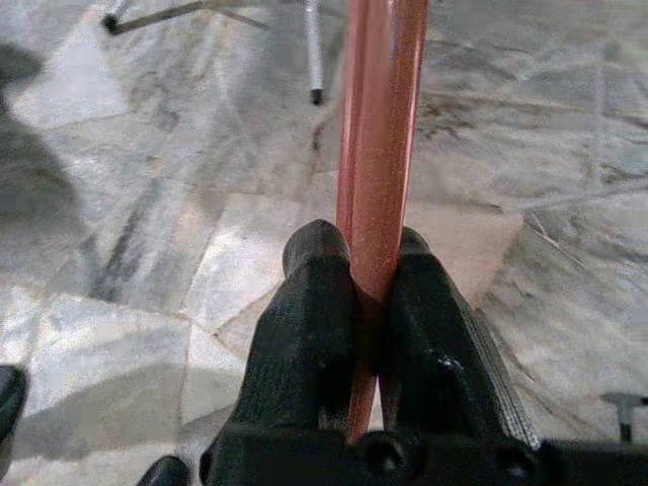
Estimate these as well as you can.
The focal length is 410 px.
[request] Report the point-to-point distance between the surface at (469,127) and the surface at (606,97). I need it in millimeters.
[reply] 404 millimeters
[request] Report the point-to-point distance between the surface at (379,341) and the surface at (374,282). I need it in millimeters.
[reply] 11 millimeters
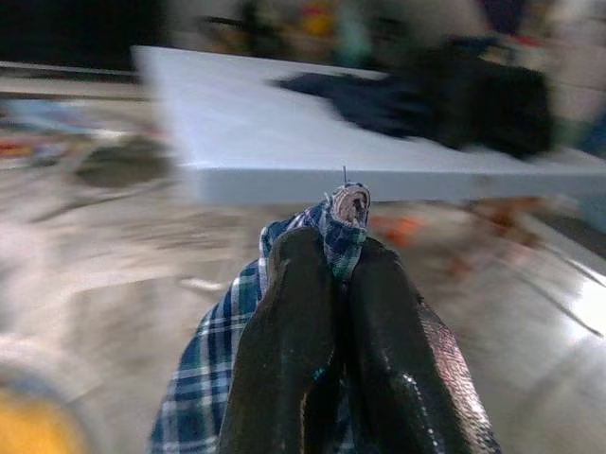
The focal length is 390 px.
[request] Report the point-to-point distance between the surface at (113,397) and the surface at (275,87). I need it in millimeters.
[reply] 748 millimeters
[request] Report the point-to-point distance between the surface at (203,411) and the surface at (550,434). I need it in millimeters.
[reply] 1160 millimeters
